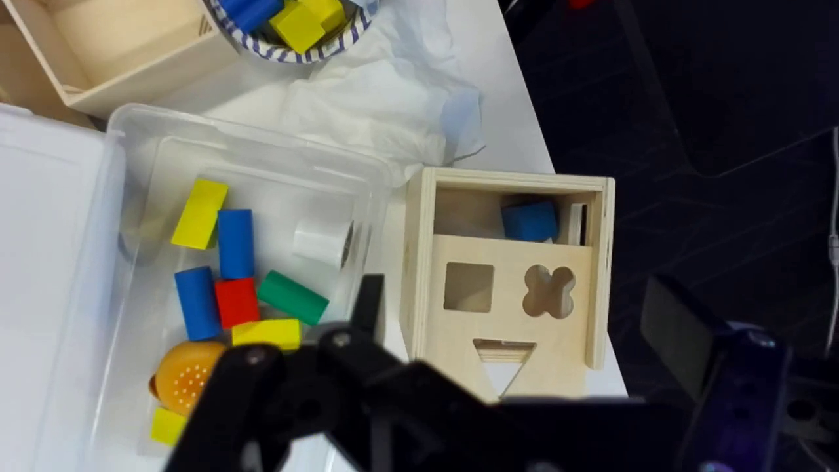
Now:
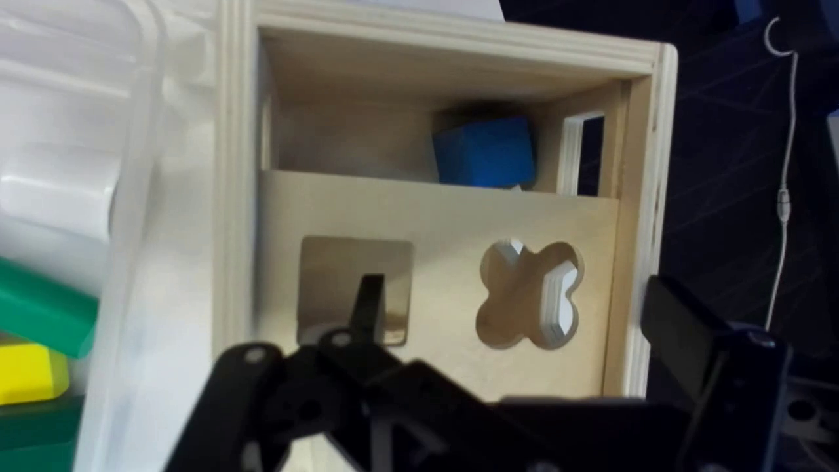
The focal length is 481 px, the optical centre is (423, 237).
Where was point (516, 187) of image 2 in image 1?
[548, 239]
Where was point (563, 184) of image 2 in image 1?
[571, 237]
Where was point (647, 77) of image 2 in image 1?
[600, 192]
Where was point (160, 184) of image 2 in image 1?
[353, 236]
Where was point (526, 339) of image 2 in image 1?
[546, 313]
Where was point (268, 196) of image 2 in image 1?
[435, 245]
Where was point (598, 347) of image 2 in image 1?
[583, 319]
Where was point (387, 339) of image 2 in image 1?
[481, 309]
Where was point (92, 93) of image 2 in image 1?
[323, 189]
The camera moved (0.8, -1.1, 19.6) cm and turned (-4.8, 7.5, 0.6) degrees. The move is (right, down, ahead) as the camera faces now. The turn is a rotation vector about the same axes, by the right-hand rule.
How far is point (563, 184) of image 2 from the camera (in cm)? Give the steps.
In image 1: (571, 237)
Lens distortion: small
Corrected for the turn = (571, 237) rotated by (4.8, -7.5, -0.6) degrees = (505, 196)
Disparity in x = 505 - 563 = -58 px
Pixels from centre = 505 - 423 = 82 px
Depth = (focal length × move right - pixels from centre × move ahead) / disparity = (481 × 0.8 - 82 × 19.6) / (-58) = (384.8 - 1607.2) / (-58) = -1222.4 / (-58) = 21.1 cm
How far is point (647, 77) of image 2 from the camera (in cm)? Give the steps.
In image 1: (600, 192)
Lens distortion: small
Corrected for the turn = (600, 192) rotated by (4.8, -7.5, -0.6) degrees = (532, 152)
Disparity in x = 532 - 647 = -115 px
Pixels from centre = 532 - 423 = 109 px
Depth = (focal length × move right - pixels from centre × move ahead) / disparity = (481 × 0.8 - 109 × 19.6) / (-115) = (384.8 - 2136.4) / (-115) = -1751.6 / (-115) = 15.2 cm
